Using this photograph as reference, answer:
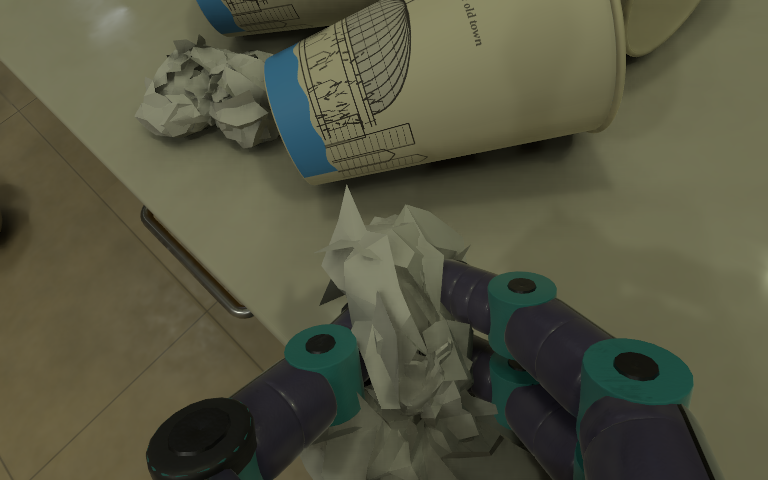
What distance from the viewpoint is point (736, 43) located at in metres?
0.24

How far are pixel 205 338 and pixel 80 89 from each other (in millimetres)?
1089

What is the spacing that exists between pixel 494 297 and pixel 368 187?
0.15 meters

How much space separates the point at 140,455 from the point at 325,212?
3.998ft

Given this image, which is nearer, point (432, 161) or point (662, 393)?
point (662, 393)

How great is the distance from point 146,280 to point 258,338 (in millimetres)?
406

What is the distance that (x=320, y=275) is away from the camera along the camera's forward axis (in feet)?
0.70

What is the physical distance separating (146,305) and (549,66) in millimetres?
1402

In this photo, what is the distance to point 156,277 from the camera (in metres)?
1.37

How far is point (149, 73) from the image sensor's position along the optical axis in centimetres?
28.5

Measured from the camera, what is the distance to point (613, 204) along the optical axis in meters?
0.21

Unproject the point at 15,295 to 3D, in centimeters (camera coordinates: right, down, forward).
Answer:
(-110.3, 16.6, 139.9)

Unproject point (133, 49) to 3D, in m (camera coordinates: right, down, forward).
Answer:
(-0.159, -0.121, 0.297)

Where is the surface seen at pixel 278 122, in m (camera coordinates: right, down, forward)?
(-0.042, -0.047, 0.187)

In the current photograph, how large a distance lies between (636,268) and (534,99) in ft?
0.28

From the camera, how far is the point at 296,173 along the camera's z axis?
0.785 feet

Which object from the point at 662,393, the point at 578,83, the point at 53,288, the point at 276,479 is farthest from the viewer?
the point at 53,288

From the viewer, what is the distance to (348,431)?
10.2 cm

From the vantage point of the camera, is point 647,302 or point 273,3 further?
point 273,3

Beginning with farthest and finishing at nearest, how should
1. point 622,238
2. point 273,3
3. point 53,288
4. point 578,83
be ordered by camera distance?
1. point 53,288
2. point 273,3
3. point 622,238
4. point 578,83

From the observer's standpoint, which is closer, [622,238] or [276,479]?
[622,238]

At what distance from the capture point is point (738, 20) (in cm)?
25.0

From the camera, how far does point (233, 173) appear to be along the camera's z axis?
0.800 feet
